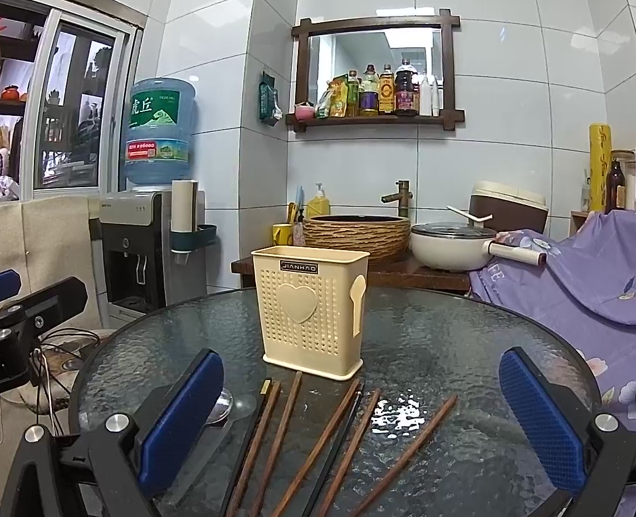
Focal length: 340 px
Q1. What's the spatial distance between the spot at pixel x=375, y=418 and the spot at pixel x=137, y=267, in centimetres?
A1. approximately 103.6 cm

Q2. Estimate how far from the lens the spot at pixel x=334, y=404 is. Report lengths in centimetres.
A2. approximately 36.3 cm

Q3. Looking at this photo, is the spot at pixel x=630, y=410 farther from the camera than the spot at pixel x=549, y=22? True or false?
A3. false

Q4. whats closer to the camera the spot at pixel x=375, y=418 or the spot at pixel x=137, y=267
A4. the spot at pixel x=375, y=418

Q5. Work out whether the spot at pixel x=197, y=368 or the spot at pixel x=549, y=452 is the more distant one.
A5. the spot at pixel x=197, y=368

